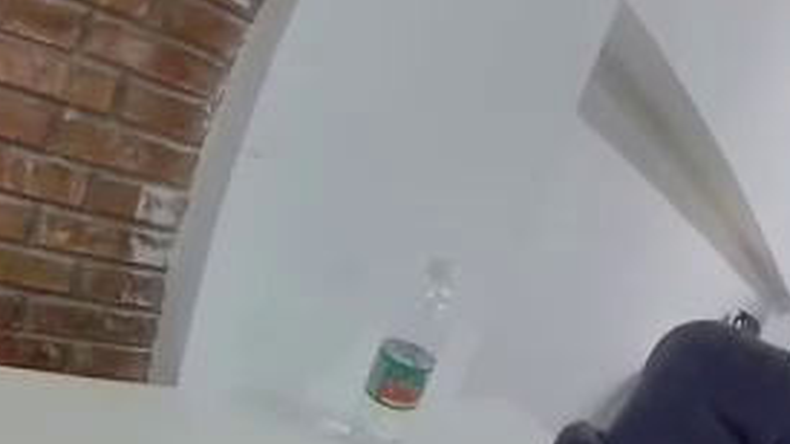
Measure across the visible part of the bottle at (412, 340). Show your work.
Physical span ≈ 20.9 cm
Edges: (374, 442), (443, 258)
Span in pixels = √((443 − 374)² + (442 − 258)²) = 197 px
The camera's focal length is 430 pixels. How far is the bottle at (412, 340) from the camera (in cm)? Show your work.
Distance from the camera = focal length × physical span / span in pixels = 430 × 20.9 / 197 = 45.6 cm
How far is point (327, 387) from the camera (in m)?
0.517
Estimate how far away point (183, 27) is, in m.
0.423
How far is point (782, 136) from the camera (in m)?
1.313
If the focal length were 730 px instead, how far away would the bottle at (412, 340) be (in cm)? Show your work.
Distance from the camera = focal length × physical span / span in pixels = 730 × 20.9 / 197 = 77.4 cm
